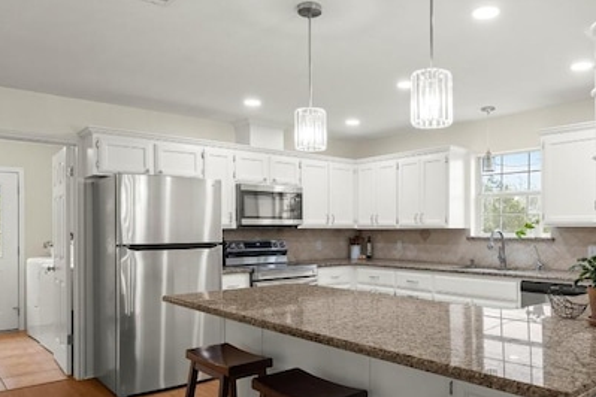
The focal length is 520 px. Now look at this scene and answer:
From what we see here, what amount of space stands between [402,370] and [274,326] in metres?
0.51

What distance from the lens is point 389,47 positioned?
10.7 ft

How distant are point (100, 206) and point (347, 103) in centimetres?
224

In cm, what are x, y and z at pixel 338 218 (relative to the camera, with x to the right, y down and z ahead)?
(48, 24, 599)

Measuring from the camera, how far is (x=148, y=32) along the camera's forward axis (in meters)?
3.20

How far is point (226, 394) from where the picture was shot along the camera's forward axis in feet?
7.84

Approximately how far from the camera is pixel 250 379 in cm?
276

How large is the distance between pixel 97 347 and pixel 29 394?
22.4 inches

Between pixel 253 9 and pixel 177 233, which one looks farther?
pixel 177 233

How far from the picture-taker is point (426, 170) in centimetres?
532

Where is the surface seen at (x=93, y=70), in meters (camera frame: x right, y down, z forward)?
(-1.42, -0.89, 3.95)

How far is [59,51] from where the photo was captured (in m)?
3.58

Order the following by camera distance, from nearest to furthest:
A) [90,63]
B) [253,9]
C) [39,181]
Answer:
[253,9] < [90,63] < [39,181]

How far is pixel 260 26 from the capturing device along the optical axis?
119 inches

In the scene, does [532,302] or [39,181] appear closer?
[532,302]

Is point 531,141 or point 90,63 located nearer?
point 90,63

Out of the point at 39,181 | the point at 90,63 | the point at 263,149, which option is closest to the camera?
the point at 90,63

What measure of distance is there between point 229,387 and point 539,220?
3.39 metres

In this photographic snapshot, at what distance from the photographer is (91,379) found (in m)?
4.59

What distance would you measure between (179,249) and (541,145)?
10.3ft

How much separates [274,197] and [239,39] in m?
2.36

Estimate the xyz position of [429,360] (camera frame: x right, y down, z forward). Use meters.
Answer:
(0.36, 0.44, 1.36)

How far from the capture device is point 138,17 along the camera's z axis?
2.99m
